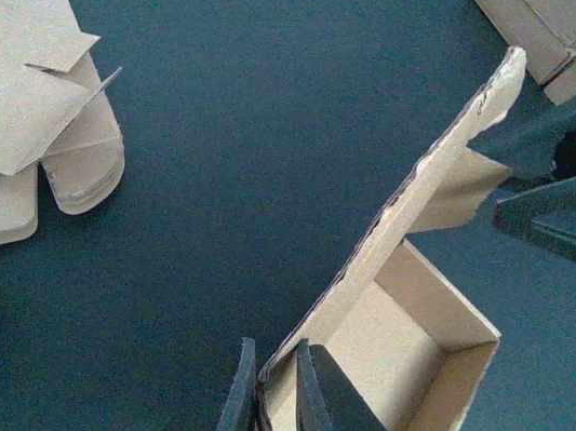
Report the point-to-point distance between the cuboids @ x=553, y=5 and the sheets @ x=12, y=119. I need it in mm. A rough figure will do. Just the number.
604

How far is the cuboids @ x=553, y=5 from me, looking through this camera? I need it in mm. A rough figure will do. Just the number.
530

If I drew a straight line from the spot at x=12, y=3 to the spot at x=223, y=44, how long would it be? I need it in mm. A rough figure will do. Just the number.
183

